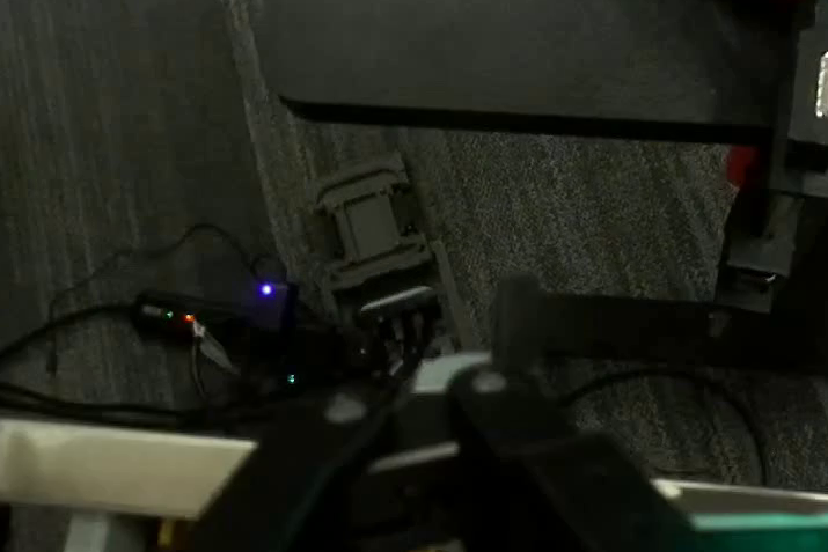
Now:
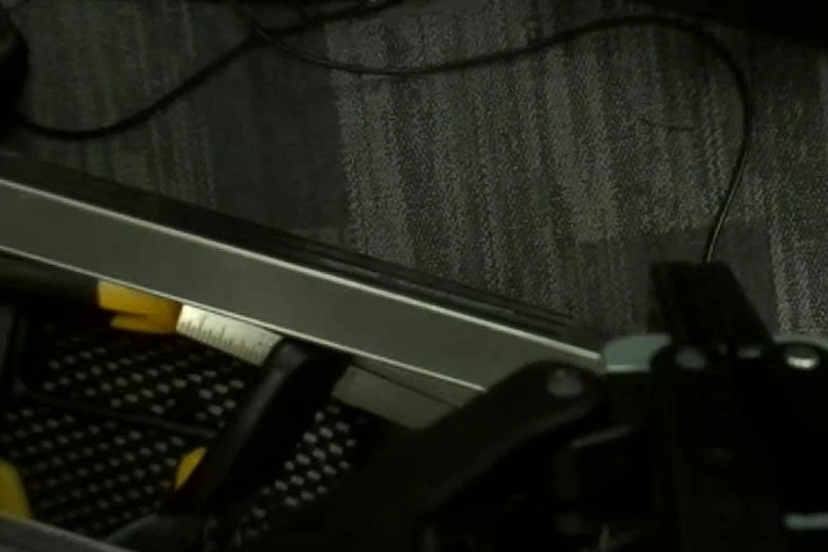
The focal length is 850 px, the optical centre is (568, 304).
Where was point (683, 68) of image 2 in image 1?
[686, 412]
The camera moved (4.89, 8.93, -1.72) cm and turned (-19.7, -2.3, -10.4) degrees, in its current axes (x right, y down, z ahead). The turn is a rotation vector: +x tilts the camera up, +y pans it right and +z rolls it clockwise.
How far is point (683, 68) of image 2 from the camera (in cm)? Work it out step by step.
Match in image 1: (686, 412)
Lens distortion: small
Corrected for the turn = (686, 412) rotated by (19.7, 2.3, 10.4) degrees = (728, 141)
Shift in y = 141 - 68 = 73 px
Pixels from centre = 141 - 304 = -163 px
Depth = (focal length · move down - pixels from centre · move ahead) / shift = (850 · 8.93 - (-163) · (-1.72)) / 73 = (7590.5 - 280.36) / 73 = 7310.14 / 73 = 100.1 cm
